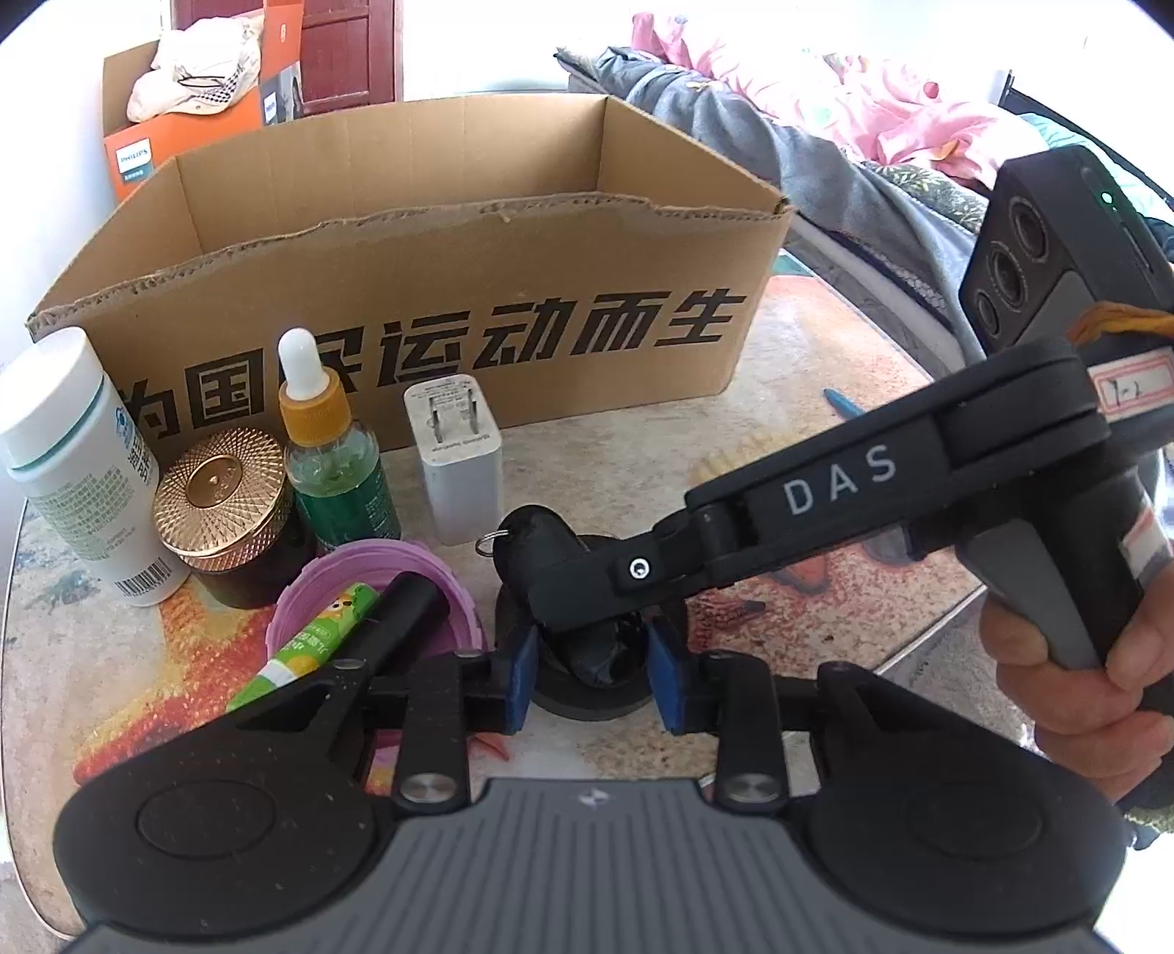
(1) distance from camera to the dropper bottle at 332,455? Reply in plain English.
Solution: Roughly 15.8cm.
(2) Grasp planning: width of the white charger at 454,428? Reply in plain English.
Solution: It's about 2.7cm across.
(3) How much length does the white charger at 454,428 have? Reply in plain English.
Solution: 6.1cm.
